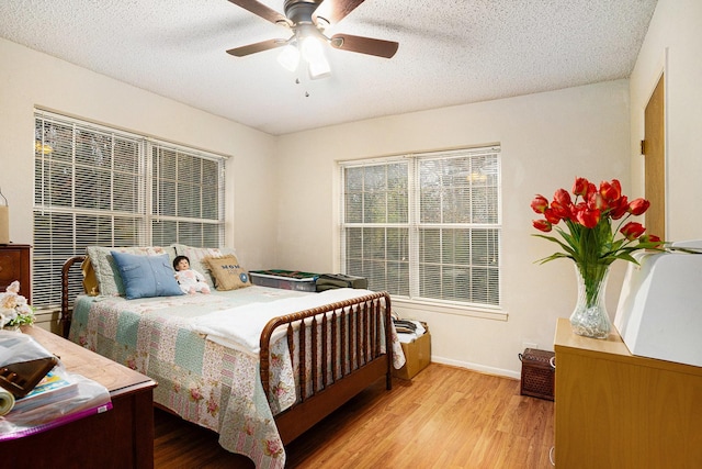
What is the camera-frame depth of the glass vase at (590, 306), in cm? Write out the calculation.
Edge pixels: (605, 267), (598, 339)
Actual size across the view ≈ 26.2 cm
Apparent size = √((605 - 598)² + (339 - 267)²) = 72 px
Focal length ≈ 370 px
Depth = focal length × actual size / apparent size = 370 × 26.2 / 72 = 134.6 cm
